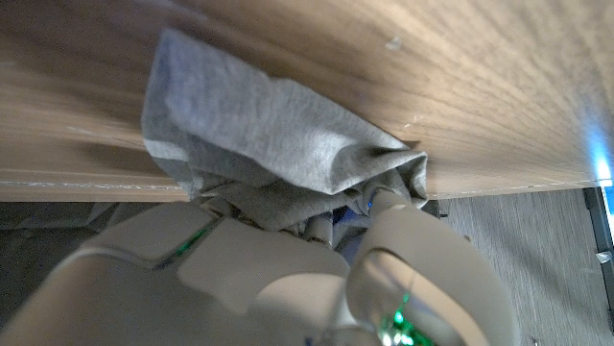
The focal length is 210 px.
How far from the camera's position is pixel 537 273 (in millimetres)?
1537

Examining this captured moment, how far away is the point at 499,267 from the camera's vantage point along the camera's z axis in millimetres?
1669

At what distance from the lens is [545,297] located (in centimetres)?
152.0

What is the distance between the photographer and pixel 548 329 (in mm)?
1514
